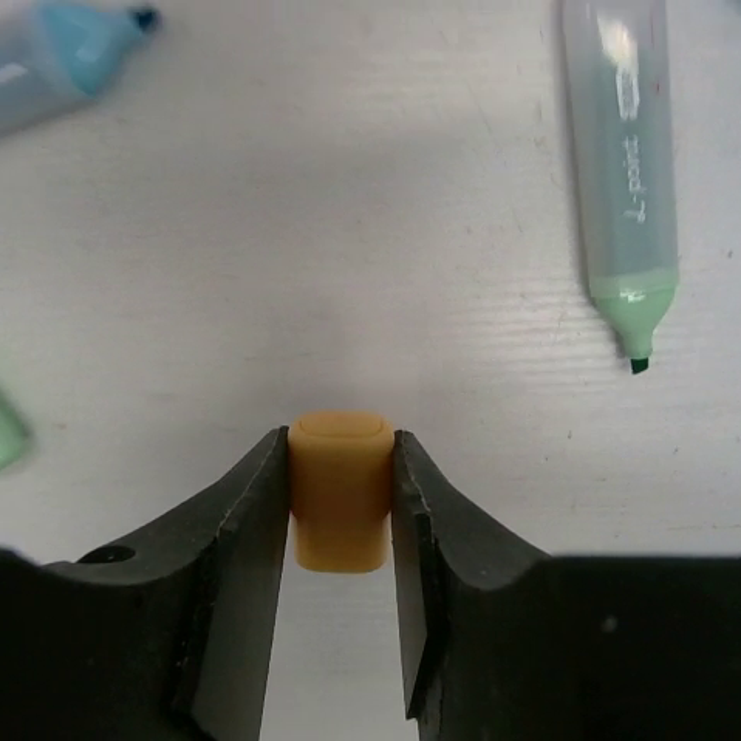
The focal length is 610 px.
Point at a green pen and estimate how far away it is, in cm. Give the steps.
Position in the image: (613, 37)
Endpoints: (580, 188), (674, 183)
Size in the image = sqrt((674 - 580)**2 + (188 - 183)**2) = 94 px
Physical size ~ 2.3 cm
Distance from the camera = focal length * physical size / size in the image = 610 * 2.3 / 94 = 14.9 cm
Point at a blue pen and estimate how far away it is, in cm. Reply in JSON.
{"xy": [44, 61], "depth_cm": 15.4}
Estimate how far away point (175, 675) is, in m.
0.061
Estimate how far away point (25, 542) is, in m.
0.221
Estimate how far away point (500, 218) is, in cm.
17.3
